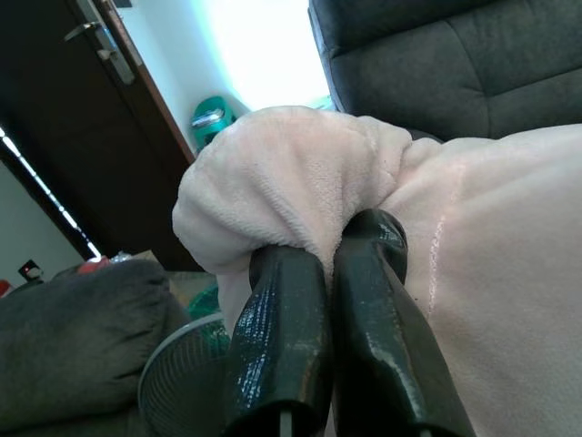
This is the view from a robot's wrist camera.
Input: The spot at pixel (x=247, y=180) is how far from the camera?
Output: about 9.0 cm
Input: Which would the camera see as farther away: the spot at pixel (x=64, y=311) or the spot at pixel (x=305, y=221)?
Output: the spot at pixel (x=64, y=311)
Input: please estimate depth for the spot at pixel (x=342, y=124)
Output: about 10.2 cm
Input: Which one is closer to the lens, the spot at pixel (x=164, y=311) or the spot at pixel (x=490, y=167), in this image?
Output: the spot at pixel (x=490, y=167)
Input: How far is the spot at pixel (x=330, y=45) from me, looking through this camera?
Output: about 89.2 cm
